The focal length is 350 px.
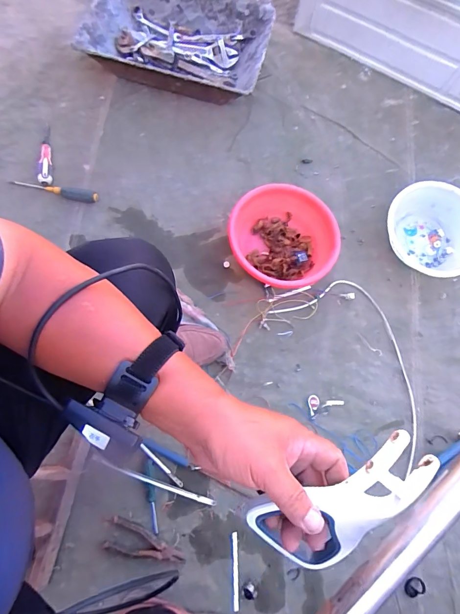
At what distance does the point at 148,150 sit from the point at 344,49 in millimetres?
650

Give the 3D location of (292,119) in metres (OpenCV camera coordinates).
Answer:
(0.178, -0.535, 1.009)

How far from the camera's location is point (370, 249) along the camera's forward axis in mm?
929

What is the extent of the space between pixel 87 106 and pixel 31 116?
0.542ft

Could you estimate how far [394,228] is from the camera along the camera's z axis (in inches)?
35.24

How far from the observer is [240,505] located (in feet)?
2.430

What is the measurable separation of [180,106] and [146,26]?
1.016 ft

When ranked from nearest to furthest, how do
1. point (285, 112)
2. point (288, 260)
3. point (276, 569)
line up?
point (276, 569) → point (288, 260) → point (285, 112)

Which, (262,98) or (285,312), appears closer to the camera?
(285,312)

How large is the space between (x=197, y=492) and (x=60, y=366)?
0.557 meters

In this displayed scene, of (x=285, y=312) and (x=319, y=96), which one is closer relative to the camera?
(x=285, y=312)

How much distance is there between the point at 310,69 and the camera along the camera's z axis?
1.023 meters

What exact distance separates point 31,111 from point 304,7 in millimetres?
847

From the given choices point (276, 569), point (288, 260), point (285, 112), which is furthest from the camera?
point (285, 112)

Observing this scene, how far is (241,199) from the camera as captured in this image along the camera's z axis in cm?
83.6

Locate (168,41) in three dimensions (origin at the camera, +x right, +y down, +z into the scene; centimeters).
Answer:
(-18.9, -81.6, 108.4)

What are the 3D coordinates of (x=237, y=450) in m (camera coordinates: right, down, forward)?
(0.006, 0.114, 0.280)

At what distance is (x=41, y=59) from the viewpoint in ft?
3.573

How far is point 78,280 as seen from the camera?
30.7 centimetres

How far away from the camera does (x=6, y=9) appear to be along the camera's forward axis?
44.62 inches

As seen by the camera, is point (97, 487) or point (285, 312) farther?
point (285, 312)

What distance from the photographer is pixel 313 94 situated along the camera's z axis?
1.029 meters

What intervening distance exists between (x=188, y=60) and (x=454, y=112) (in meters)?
0.790
